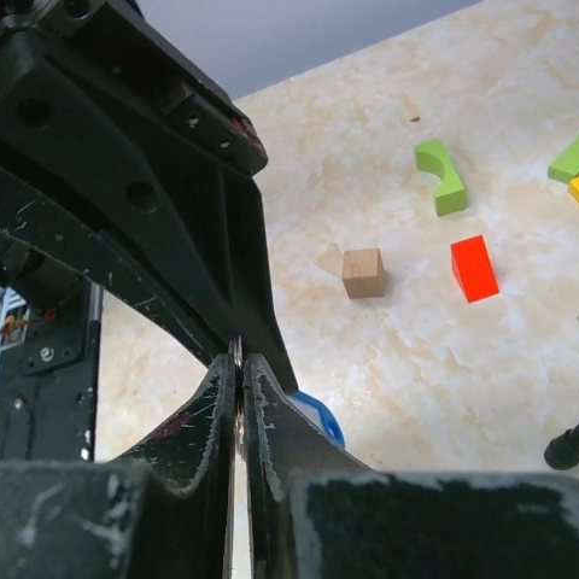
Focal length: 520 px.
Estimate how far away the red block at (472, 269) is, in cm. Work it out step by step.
Real size ≈ 4.8 cm
Opposite edges: (464, 241), (481, 298)
Size in the image = √((481 − 464)² + (298 − 241)²) = 59 px
Depth = focal length × real size / size in the image = 520 × 4.8 / 59 = 42.3 cm
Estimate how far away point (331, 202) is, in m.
0.530
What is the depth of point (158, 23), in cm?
67.0
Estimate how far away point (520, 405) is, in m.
0.355
